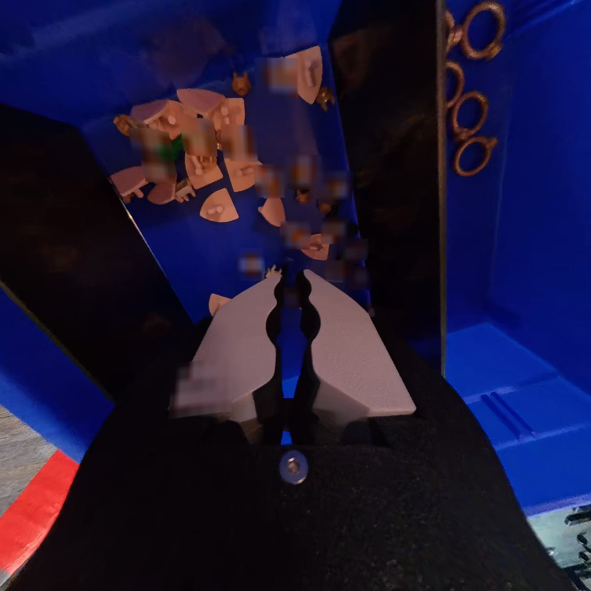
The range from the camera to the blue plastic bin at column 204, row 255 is 14.3 cm.
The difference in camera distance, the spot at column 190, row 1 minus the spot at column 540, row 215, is -6.8 cm.
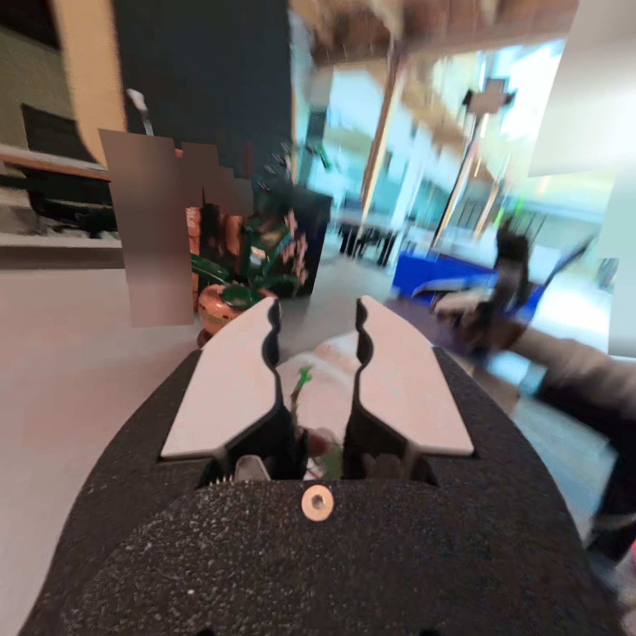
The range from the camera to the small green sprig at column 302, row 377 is 29.4 cm.
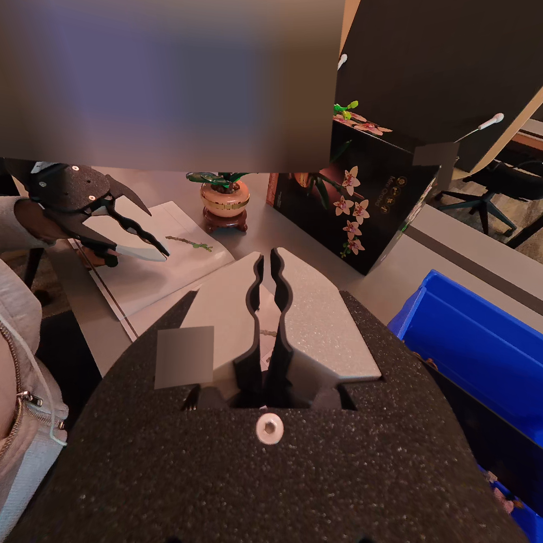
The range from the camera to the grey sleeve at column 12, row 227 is 26.7 cm.
